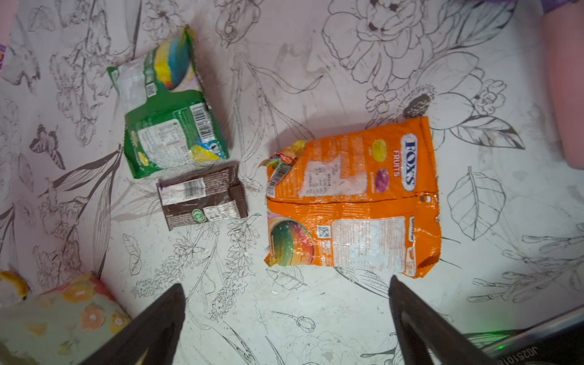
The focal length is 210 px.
Measuring each object's horizontal distance from the right edge of the image, which is farther, the brown bar or the orange packet at pixel 353,202?
Answer:
The brown bar.
Scanning the camera image from right to left, does the green packet at pixel 170,110 show up earlier than the gripper?
Answer:
No.
Would the green packet at pixel 170,110 have a smaller row number than the brown bar in an image array where row 0 is the top?
Answer:
Yes.
If a detector's box for the orange packet at pixel 353,202 landed squarely on the brown bar, is the box displaced to the left or right of where it belongs?
Answer:
Left.
